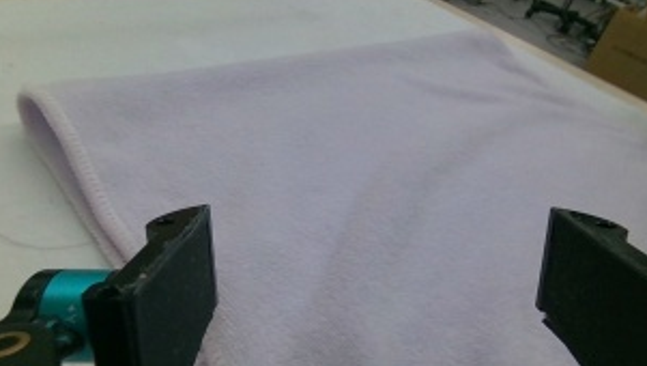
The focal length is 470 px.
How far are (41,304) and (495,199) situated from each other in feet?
0.722

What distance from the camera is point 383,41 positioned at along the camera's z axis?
40.1cm

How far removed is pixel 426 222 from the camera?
0.707ft

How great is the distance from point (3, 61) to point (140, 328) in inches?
9.62

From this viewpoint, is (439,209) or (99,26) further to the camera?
(99,26)

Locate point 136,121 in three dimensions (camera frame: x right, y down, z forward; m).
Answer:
(-0.091, -0.029, 0.229)

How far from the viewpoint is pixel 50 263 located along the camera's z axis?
0.155 meters

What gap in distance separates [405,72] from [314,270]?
22.5 cm

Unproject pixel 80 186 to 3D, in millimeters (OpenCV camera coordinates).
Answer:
(-96, 1, 185)

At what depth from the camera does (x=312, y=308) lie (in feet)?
0.532

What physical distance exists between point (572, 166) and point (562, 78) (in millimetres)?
180

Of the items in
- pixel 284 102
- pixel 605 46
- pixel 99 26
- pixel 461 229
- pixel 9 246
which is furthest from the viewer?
pixel 605 46

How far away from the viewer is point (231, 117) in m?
0.252

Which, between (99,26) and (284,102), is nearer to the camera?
(284,102)

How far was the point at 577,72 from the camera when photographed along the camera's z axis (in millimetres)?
489

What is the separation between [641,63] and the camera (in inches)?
92.24

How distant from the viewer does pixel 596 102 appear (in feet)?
1.340
